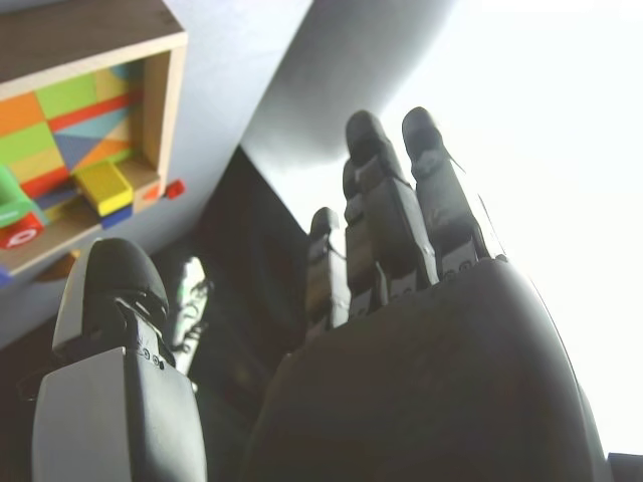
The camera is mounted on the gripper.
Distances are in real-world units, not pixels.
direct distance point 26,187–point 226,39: 7 inches.
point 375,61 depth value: 16 inches.
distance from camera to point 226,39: 9 inches.
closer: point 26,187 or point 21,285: Point 26,187.
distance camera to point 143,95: 9 inches.
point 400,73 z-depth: 16 inches.
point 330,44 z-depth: 16 inches.
